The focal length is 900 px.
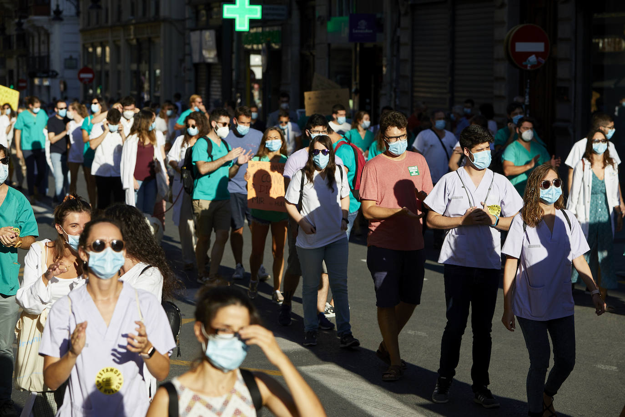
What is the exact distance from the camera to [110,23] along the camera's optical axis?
4788 centimetres

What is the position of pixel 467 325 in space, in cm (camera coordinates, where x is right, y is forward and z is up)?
(141, 817, -106)

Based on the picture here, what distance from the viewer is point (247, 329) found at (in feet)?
9.42

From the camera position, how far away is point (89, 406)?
3510mm

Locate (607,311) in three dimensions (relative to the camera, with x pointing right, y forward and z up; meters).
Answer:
(2.80, 8.58, -0.98)

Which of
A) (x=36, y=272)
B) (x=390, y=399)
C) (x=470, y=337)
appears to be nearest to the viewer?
(x=36, y=272)

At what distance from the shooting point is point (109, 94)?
48.7m

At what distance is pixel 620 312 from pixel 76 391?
20.6ft

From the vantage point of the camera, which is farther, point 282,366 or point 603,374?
point 603,374

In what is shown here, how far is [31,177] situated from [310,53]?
1347 cm

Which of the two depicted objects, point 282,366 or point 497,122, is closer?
point 282,366

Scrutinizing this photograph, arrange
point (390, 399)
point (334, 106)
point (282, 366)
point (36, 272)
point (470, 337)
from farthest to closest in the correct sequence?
point (334, 106) > point (470, 337) > point (390, 399) > point (36, 272) > point (282, 366)

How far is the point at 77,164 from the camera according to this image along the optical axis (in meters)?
15.2

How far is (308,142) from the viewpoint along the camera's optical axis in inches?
529

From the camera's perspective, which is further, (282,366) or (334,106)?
(334,106)

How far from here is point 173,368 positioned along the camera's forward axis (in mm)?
6711

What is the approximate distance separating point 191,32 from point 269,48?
805 cm

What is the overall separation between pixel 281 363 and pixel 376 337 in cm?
486

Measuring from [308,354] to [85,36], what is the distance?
4924cm

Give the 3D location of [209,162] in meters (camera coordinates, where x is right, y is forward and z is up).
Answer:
(-1.08, 9.48, 0.49)

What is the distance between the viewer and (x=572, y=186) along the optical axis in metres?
8.91

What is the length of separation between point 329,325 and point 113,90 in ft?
139

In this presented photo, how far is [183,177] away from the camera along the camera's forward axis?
9.68 m
